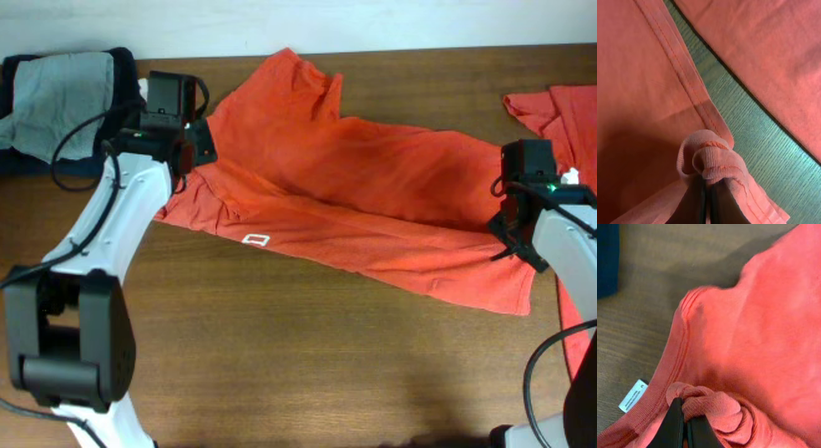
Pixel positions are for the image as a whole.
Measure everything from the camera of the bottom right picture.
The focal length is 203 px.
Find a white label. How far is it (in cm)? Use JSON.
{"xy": [632, 396], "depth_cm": 20.2}
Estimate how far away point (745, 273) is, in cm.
20.9
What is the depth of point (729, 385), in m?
0.199
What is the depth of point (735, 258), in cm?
23.7
